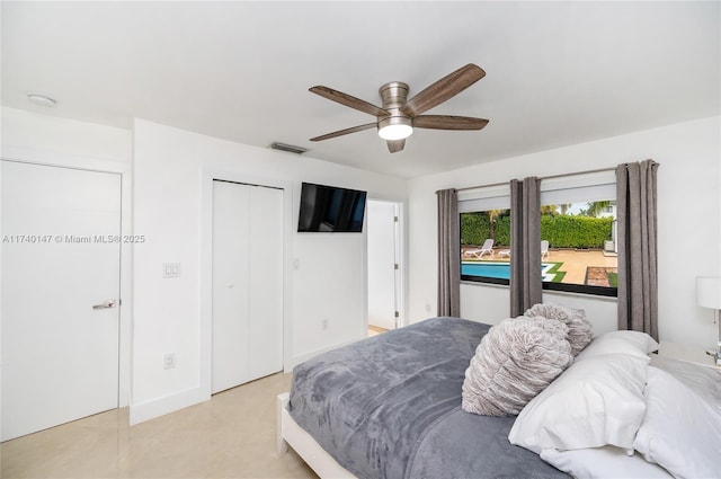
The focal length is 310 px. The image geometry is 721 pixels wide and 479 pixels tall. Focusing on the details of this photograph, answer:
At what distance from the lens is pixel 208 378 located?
288 cm

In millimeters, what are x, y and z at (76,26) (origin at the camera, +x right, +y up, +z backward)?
(-1324, 991, -1463)

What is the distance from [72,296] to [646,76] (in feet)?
14.3

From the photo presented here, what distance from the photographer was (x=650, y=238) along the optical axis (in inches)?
107

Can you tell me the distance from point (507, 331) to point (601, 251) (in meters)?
2.53

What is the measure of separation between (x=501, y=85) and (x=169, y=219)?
276cm

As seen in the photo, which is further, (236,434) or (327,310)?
(327,310)

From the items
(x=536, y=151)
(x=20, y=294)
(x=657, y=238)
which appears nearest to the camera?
(x=20, y=294)

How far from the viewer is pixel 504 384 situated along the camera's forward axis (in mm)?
1394

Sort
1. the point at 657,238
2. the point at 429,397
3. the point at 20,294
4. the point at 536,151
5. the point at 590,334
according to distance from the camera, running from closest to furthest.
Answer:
the point at 429,397 → the point at 590,334 → the point at 20,294 → the point at 657,238 → the point at 536,151

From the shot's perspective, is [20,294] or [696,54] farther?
[20,294]

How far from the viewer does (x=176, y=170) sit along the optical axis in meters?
2.75

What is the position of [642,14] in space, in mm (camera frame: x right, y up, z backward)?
(1255, 1002, -1398)

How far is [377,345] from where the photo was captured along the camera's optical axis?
90.2 inches

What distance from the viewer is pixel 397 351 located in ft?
7.20

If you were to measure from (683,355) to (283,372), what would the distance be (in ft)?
11.2

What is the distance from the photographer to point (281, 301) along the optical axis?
11.4 ft

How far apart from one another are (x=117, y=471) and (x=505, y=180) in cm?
431

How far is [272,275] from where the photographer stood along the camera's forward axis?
3404 mm

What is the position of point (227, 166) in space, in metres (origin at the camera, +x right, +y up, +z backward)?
(-1.30, 0.71, -3.06)

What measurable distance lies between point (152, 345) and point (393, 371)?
2.06 meters

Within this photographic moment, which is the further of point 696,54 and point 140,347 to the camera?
point 140,347

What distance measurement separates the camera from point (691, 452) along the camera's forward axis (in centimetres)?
94
